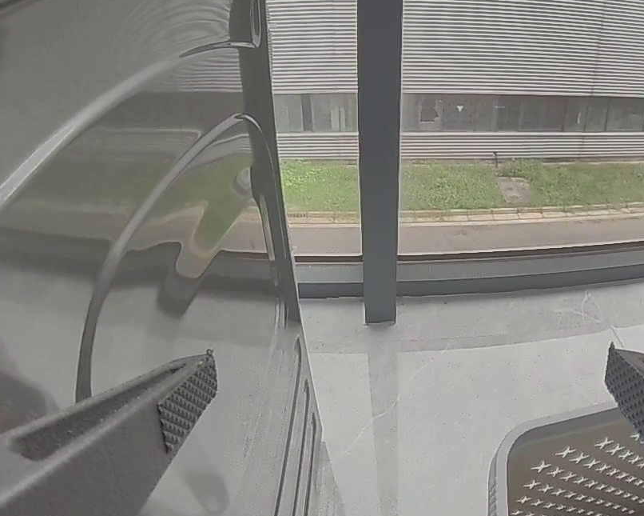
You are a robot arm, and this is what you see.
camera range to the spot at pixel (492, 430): 0.674m
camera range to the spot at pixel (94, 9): 0.125m
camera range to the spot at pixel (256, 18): 0.299m
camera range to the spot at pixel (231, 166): 0.280m
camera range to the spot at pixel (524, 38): 0.649m
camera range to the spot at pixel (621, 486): 0.405m
